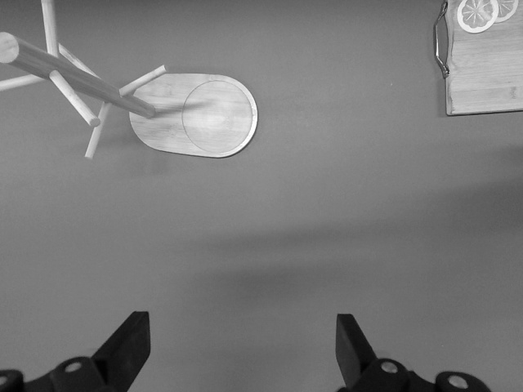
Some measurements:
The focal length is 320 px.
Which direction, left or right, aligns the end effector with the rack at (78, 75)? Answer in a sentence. The answer is left.
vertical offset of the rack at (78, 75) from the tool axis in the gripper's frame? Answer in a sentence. You need 7 inches up.
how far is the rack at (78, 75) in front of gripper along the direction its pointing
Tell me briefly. 7 inches from the fingertips.
